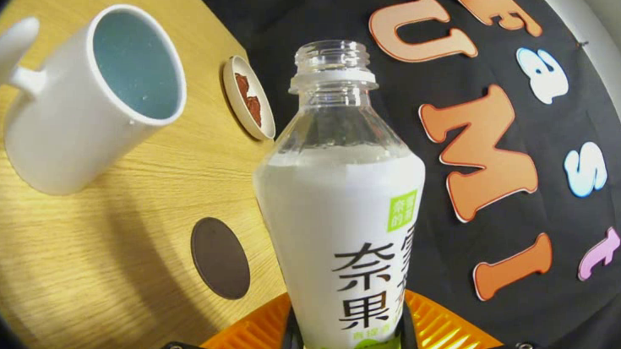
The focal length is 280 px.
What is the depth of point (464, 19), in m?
0.679
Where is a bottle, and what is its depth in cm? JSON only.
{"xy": [340, 176], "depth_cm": 7.1}
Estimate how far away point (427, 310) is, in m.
0.108
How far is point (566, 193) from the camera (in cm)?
65.1
